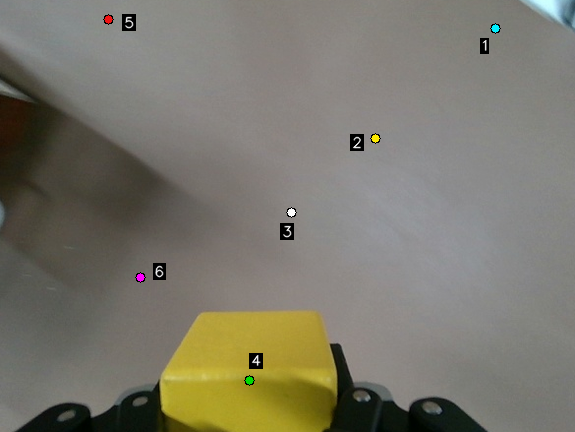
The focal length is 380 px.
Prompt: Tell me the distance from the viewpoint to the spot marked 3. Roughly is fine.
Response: 44 centimetres

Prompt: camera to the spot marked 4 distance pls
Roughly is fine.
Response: 10 centimetres

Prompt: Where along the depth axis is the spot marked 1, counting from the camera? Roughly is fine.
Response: 42 centimetres

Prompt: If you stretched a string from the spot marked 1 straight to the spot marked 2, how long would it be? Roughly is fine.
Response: 17 centimetres

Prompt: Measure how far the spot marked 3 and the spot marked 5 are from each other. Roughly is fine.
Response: 29 centimetres

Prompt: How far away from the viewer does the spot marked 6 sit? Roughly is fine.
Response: 45 centimetres

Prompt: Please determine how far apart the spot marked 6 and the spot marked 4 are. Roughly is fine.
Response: 38 centimetres

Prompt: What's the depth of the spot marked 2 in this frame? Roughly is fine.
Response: 43 centimetres

